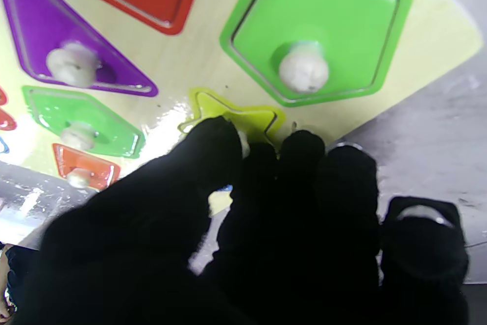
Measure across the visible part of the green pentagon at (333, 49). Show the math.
Physical size ≈ 4.9 cm
Edge pixels: (223, 49), (395, 49)
Size in pixels = 395 − 223 = 172 px
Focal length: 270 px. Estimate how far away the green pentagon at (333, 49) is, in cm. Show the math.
Distance = focal length × physical size / size in pixels = 270 × 4.9 / 172 = 7.7 cm
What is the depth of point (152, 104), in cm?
10.8
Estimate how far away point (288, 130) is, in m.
0.11
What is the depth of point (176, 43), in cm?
8.2
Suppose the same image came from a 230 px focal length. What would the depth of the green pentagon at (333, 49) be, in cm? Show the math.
Distance = focal length × physical size / size in pixels = 230 × 4.9 / 172 = 6.6 cm
